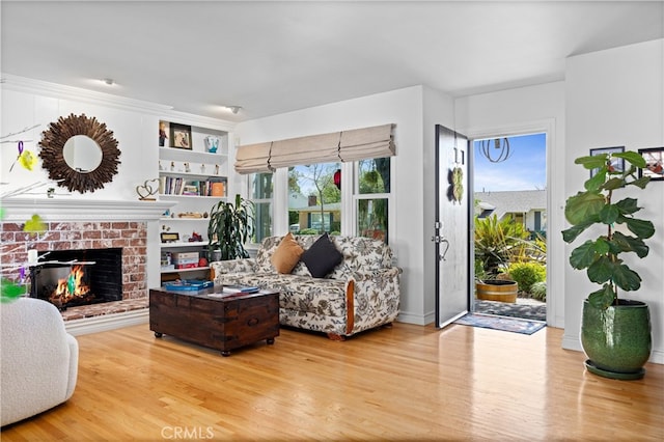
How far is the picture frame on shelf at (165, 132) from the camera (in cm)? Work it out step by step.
Edges: (164, 120), (164, 146)
True size: about 33.6 cm
Size in pixels = 146 - 120 = 26 px
Focal length: about 480 px
Distance from the camera = focal length * true size / size in pixels = 480 * 33.6 / 26 = 620.3 cm
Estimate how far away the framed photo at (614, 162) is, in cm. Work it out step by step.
Edges: (589, 150), (624, 150)
True size: about 28.9 cm
Size in pixels = 624 - 589 = 35 px
Distance from the camera = focal length * true size / size in pixels = 480 * 28.9 / 35 = 396.3 cm
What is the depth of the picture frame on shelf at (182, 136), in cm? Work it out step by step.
Edges: (180, 123), (180, 148)
True size: about 33.7 cm
Size in pixels = 148 - 123 = 25 px
Distance from the camera = focal length * true size / size in pixels = 480 * 33.7 / 25 = 647.0 cm
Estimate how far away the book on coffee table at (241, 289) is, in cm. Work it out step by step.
Edges: (222, 289), (259, 289)
True size: about 33.6 cm
Size in pixels = 259 - 222 = 37 px
Distance from the camera = focal length * true size / size in pixels = 480 * 33.6 / 37 = 435.9 cm
